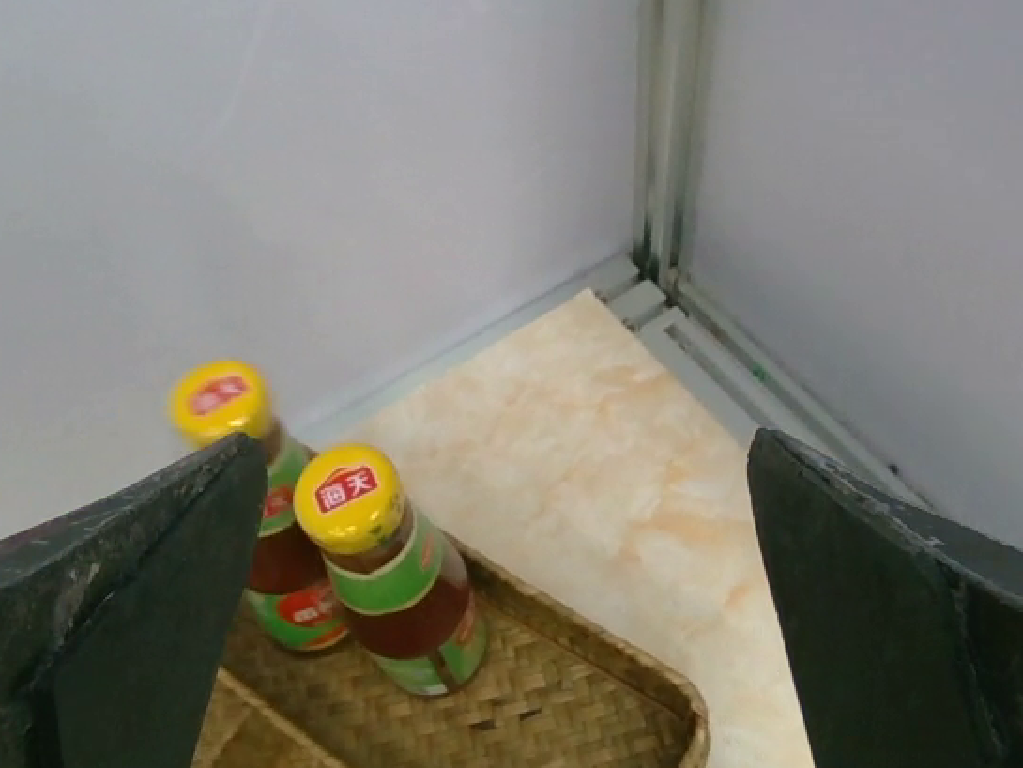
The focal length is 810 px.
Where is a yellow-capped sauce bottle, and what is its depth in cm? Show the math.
Pixel: (396, 569)
Endpoints: (336, 596), (450, 542)
Size in pixels = sqrt((450 - 336)^2 + (596 - 542)^2) = 126 px
Actual size: about 4.7 cm
Depth = focal length * actual size / size in pixels = 810 * 4.7 / 126 = 30.2 cm
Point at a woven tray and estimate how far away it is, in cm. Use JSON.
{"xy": [575, 710], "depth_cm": 38.1}
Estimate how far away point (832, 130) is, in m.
0.392
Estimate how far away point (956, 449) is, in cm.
43.1
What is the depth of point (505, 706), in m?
0.385
